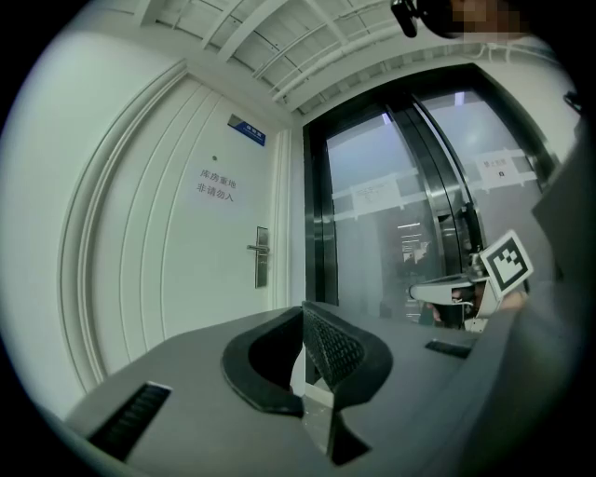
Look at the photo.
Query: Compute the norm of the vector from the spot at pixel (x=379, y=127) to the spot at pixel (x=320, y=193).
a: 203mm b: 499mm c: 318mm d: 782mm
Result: d: 782mm
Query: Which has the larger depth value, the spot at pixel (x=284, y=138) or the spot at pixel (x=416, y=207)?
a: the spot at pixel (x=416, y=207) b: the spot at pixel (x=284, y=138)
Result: b: the spot at pixel (x=284, y=138)
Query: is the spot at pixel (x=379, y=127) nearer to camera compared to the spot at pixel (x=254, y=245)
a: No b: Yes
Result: a: No
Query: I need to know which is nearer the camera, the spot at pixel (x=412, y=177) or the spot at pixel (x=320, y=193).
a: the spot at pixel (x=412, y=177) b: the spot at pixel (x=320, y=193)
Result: a: the spot at pixel (x=412, y=177)
